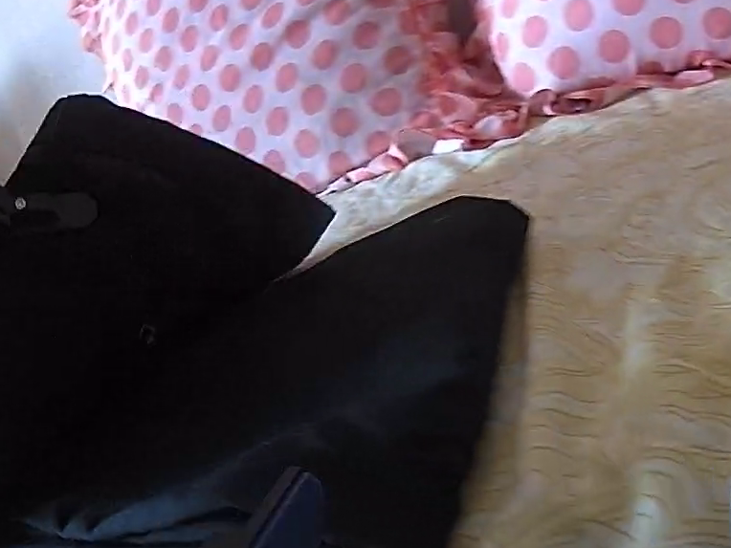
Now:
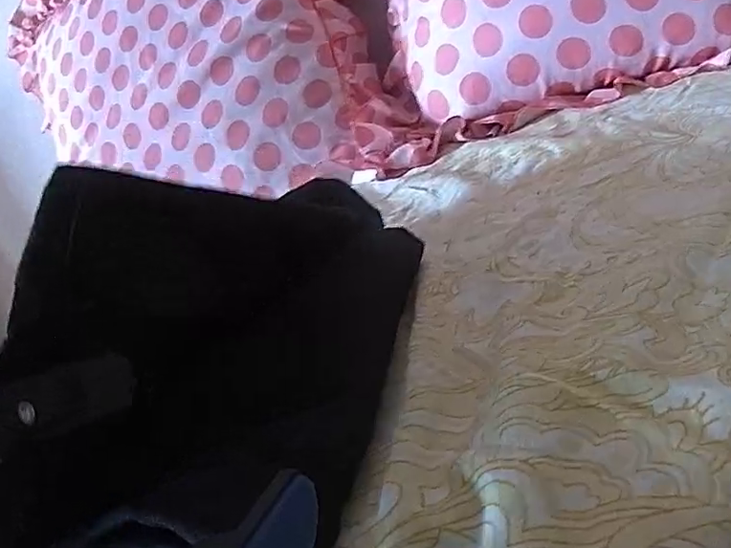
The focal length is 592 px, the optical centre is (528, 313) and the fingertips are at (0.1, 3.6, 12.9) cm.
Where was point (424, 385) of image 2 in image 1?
[550, 367]
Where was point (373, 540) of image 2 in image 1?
[516, 530]
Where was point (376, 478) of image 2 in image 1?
[503, 463]
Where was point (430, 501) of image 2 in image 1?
[575, 490]
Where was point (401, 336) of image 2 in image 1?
[512, 313]
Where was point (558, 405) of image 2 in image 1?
[702, 393]
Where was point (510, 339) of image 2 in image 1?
[642, 323]
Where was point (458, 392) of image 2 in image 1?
[585, 375]
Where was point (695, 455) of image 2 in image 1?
out of view
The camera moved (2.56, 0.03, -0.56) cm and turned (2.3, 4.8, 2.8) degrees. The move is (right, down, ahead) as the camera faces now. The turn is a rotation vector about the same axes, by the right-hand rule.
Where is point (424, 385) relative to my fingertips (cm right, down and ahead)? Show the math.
In image 1: (550, 367)
Lens distortion: small
Corrected for the turn = (550, 367) rotated by (-2.3, -4.8, -2.8) degrees = (504, 391)
Disparity in x = 504 - 424 = 80 px
Pixels from centre = 504 - 528 = -24 px
Depth = (focal length · move right - pixels from centre · move ahead) / disparity = (592 · 2.56 - (-24) · (-0.56)) / 80 = (1515.52 - 13.44) / 80 = 1502.08 / 80 = 18.8 cm
Right of the camera = (x - centre x) · depth / focal length = (424 - 528) · 18.8 / 592 = -3.3 cm
Down from the camera = (y - centre y) · depth / focal length = (385 - 313) · 18.8 / 592 = 2.3 cm
From the fingertips = (right, down, depth) - fingertips = (-3.3, 2.3, 18.8) - (0.1, 3.6, 12.9) = (-3.4, -1.3, 5.9) cm
Is that point where the fingertips would close? no
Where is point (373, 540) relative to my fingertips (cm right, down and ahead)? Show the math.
In image 1: (516, 530)
Lens distortion: too large to triangulate
Estimated depth ≈ 13.1 cm
Right of the camera ≈ -3.7 cm
Down from the camera ≈ 5.5 cm
From the fingertips = (right, down, depth) - fingertips = (-3.7, 5.5, 13.1) - (0.1, 3.6, 12.9) = (-3.8, 1.9, 0.2) cm
Is that point where the fingertips would close? no
